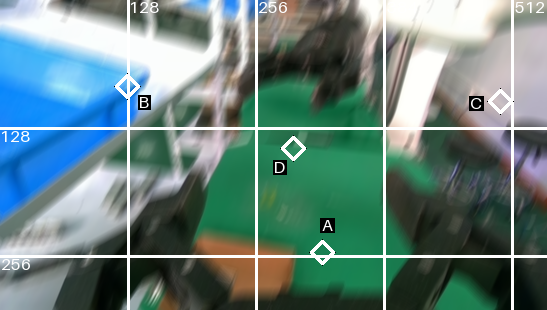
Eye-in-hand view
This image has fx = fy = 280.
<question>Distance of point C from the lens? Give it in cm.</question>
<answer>249 centimeters</answer>
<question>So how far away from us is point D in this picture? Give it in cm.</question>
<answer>87 centimeters</answer>
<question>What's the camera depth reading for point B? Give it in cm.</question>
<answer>35 centimeters</answer>
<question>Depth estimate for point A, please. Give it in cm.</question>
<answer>56 centimeters</answer>
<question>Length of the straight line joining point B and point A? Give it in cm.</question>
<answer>45 centimeters</answer>
